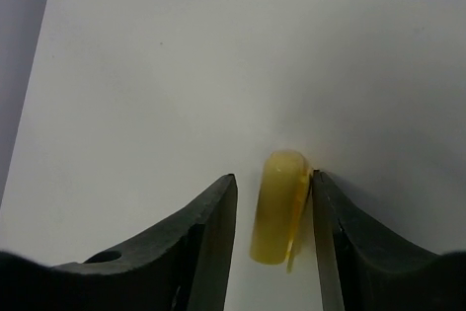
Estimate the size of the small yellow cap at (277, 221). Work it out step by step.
True size ≈ 4.1 cm
Edge pixels: (270, 264), (291, 151)
Size in the image = √((291 - 270)² + (264 - 151)²) = 115 px
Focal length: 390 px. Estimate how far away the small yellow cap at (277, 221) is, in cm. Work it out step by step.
Depth = focal length · true size / size in the image = 390 · 4.1 / 115 = 13.9 cm
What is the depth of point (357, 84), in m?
0.135
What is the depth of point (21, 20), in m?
0.309
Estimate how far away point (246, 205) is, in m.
0.167
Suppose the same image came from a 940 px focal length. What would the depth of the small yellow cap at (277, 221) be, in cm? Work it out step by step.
Depth = focal length · true size / size in the image = 940 · 4.1 / 115 = 33.5 cm
